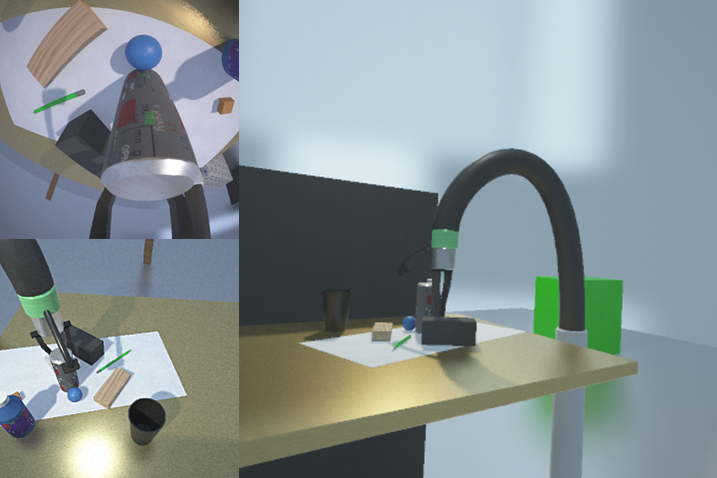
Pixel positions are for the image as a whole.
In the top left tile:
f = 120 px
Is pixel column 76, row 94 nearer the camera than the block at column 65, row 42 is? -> Nope.
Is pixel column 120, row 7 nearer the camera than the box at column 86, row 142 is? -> Yep.
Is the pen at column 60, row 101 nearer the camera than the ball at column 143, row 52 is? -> Nope.
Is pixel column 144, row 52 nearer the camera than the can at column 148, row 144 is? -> Nope.
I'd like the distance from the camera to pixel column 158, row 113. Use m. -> 0.061 m.
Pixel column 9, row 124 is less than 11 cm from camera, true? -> Nope.
